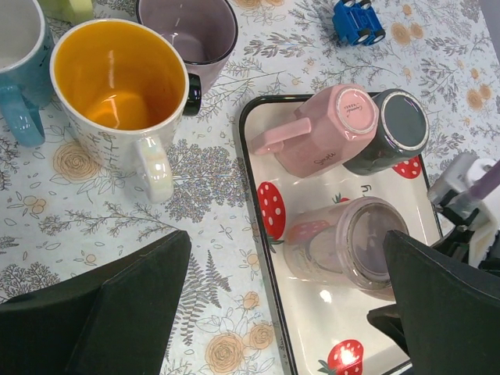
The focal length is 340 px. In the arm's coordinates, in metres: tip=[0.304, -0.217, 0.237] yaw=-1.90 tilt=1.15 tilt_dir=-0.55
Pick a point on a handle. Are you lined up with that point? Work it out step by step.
Handle: at (19, 111)
Spot straight below the gripper: (197, 253)
Gap right in the image ≈ -0.142 m
Gap up in the image ≈ 0.092 m
Image right, in the arm's axes = (cos(yaw), sin(yaw)) = (cos(-1.90), sin(-1.90)) = (-0.323, -0.946)
Image up, in the arm's axes = (-sin(yaw), cos(yaw)) = (0.946, -0.323)
Move = gap right × image right + gap up × image up = -0.142 × (-0.323, -0.946) + 0.092 × (0.946, -0.323) = (0.133, 0.105) m
Goal = tip + move = (0.304, -0.217) + (0.133, 0.105) = (0.437, -0.112) m
Distance to move = √(0.133² + 0.105²) = 0.169 m
Lined up (within 0.02 m)? 0.169 ≥ 0.02, so no
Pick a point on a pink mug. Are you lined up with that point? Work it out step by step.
Pink mug: at (330, 130)
Spot straight below the gripper: (197, 253)
Gap right in the image ≈ 0.096 m
Gap up in the image ≈ 0.111 m
Image right, in the arm's axes = (cos(yaw), sin(yaw)) = (cos(-1.90), sin(-1.90)) = (-0.323, -0.946)
Image up, in the arm's axes = (-sin(yaw), cos(yaw)) = (0.946, -0.323)
Move = gap right × image right + gap up × image up = 0.096 × (-0.323, -0.946) + 0.111 × (0.946, -0.323) = (0.074, -0.127) m
Goal = tip + move = (0.304, -0.217) + (0.074, -0.127) = (0.378, -0.344) m
Distance to move = √(0.074² + (-0.127)²) = 0.147 m
Lined up (within 0.02 m)? 0.147 ≥ 0.02, so no
